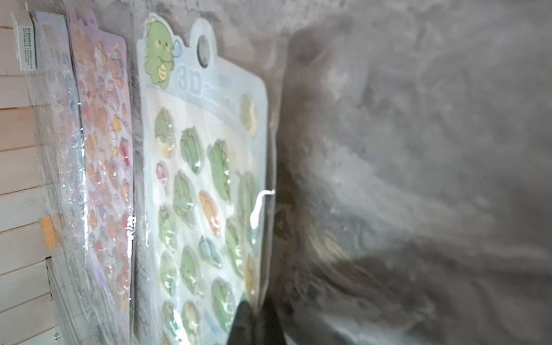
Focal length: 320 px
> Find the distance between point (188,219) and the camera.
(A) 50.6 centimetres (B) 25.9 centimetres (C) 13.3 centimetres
C
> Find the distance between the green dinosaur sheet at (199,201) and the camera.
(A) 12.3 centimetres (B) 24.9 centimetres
A
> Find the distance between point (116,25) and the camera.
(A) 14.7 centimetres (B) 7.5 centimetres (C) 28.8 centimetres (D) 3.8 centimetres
A
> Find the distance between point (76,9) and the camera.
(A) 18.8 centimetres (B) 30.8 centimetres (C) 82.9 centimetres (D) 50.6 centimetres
A
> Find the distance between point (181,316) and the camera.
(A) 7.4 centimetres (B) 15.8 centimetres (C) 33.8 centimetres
B
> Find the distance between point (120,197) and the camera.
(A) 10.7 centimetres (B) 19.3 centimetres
B
